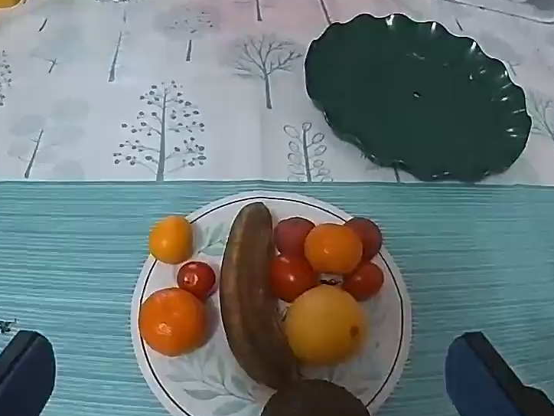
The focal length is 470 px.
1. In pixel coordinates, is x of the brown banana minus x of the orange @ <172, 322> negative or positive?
positive
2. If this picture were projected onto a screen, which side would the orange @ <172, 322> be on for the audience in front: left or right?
left
